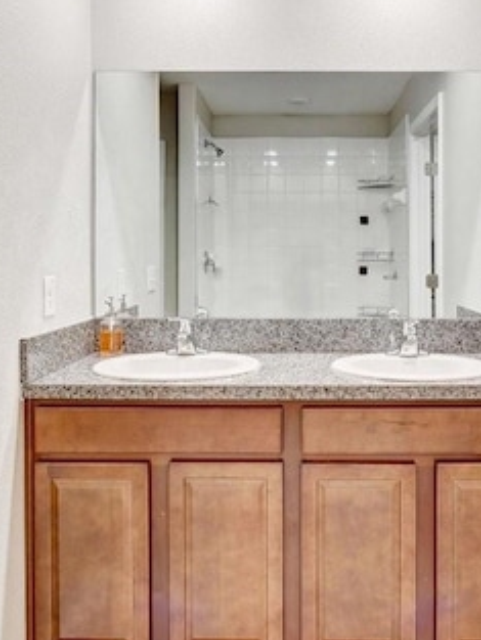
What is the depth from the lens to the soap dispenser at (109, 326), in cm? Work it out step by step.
Edges: (111, 296), (110, 355)
Real size parallel to the image plane ≈ 20.2 cm
Size in the image = √((111 - 110)² + (355 - 296)²) = 59 px
Focal length ≈ 700 px
Depth = focal length × real size / size in the image = 700 × 20.2 / 59 = 239.7 cm
